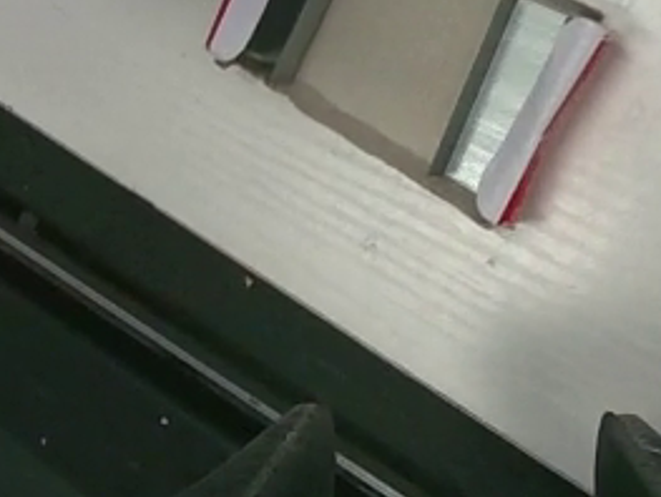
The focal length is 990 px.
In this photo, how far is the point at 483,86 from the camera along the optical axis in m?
0.178

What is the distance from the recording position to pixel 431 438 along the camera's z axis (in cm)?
19.3

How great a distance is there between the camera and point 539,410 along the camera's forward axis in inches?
7.06

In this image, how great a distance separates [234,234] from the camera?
0.207m

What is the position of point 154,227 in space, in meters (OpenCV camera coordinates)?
(-0.037, -0.004, 0.220)

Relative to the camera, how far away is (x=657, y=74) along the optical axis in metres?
0.164

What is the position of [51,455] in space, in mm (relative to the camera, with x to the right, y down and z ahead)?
(-63, 48, 236)

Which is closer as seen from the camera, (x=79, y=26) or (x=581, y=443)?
(x=581, y=443)

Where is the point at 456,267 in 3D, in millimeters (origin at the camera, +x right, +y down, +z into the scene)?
(24, 4, 185)

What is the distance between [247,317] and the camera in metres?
0.211

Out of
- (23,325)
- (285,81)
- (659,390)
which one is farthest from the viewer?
(23,325)

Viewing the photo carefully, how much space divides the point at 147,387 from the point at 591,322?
102mm

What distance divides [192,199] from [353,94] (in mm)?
43

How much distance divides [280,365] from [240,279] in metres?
0.020

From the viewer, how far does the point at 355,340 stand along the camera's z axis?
197mm

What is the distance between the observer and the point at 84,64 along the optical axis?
0.725 feet

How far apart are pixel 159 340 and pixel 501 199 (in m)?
0.090

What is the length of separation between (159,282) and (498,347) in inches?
3.10

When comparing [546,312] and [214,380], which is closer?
[546,312]

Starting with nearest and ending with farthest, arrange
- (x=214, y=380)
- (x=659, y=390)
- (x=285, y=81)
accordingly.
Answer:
(x=659, y=390) < (x=285, y=81) < (x=214, y=380)

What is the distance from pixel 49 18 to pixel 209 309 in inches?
2.79

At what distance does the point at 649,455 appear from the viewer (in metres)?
0.116

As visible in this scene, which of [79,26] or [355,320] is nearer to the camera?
[355,320]
